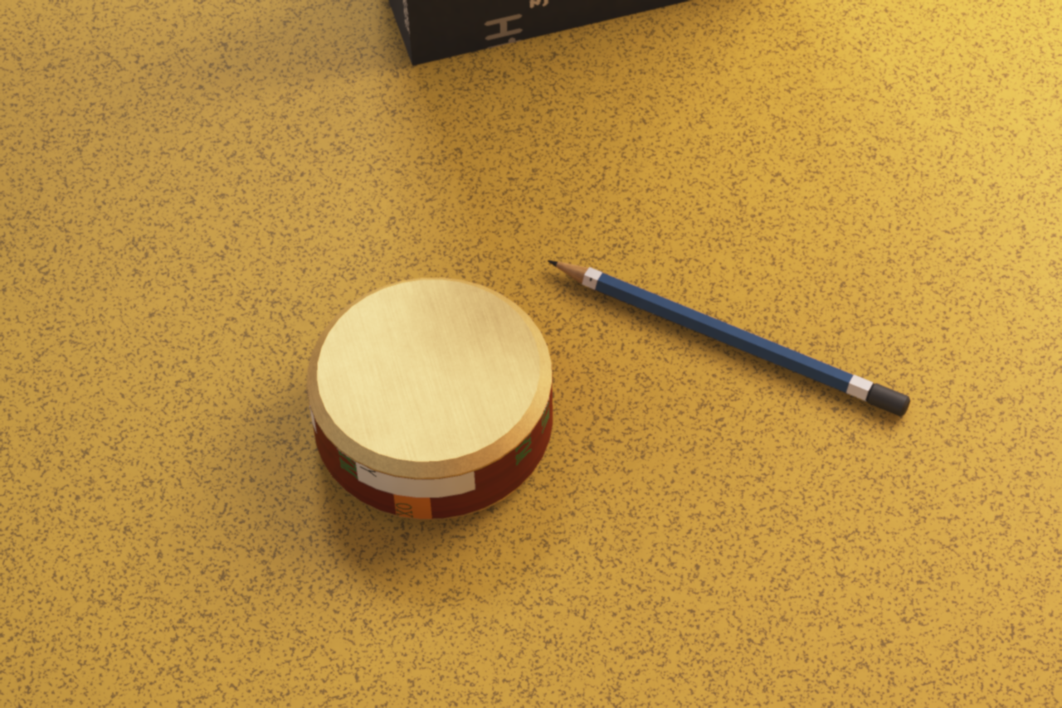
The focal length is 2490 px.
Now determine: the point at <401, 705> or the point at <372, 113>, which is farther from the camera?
point at <372, 113>
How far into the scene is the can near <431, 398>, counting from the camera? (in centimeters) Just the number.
85.0
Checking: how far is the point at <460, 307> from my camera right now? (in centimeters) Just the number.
87.2
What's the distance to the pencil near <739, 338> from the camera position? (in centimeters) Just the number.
89.6
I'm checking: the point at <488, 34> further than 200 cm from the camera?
no
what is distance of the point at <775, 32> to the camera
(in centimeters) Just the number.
99.2
